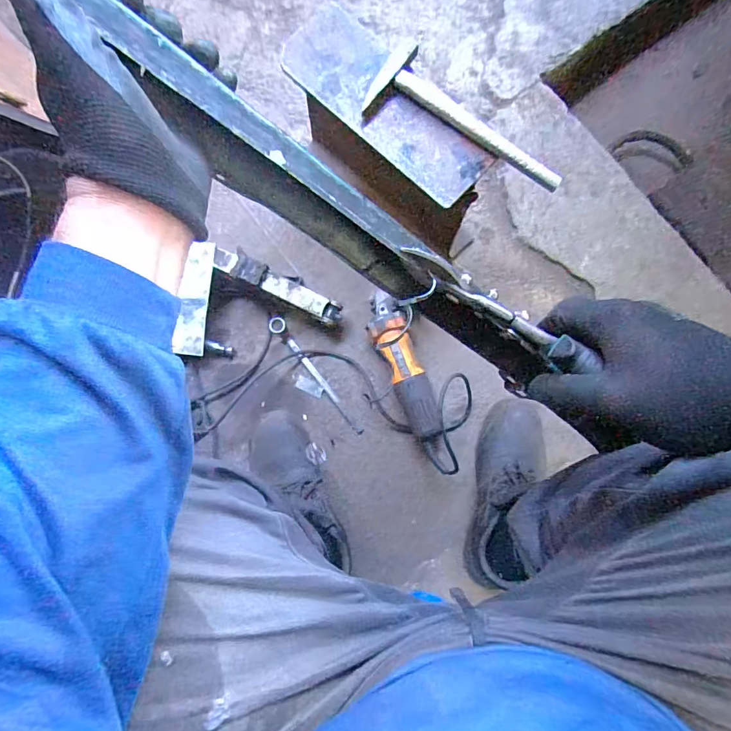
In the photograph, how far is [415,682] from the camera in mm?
295

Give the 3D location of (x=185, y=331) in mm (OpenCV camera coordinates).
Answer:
(-309, -59, 745)

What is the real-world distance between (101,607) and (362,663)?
21.7cm

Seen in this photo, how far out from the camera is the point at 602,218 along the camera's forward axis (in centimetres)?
81.9

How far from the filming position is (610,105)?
3.425 feet

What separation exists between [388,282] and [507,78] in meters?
0.725

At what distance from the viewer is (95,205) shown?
0.724 feet

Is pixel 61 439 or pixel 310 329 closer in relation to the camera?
pixel 61 439

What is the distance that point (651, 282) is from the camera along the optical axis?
82.3 centimetres

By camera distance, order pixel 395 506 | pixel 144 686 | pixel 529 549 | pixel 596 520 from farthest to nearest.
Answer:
pixel 395 506, pixel 529 549, pixel 596 520, pixel 144 686

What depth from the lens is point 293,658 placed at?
0.315 m

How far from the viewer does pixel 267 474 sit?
2.295 feet

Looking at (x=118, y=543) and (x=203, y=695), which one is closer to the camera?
(x=118, y=543)

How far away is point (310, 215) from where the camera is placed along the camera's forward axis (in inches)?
14.03

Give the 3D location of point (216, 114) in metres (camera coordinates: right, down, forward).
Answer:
(-0.090, -0.152, 0.264)

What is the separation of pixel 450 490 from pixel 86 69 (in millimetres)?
718

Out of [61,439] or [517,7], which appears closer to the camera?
[61,439]

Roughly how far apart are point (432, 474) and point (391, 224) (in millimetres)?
546

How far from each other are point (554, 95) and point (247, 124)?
825mm

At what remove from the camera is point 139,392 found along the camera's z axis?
22.9 cm

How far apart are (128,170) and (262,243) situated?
1.989 ft

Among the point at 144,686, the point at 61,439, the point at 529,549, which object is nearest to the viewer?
the point at 61,439

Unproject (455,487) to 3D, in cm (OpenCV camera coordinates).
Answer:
(15.7, 21.3, 76.1)
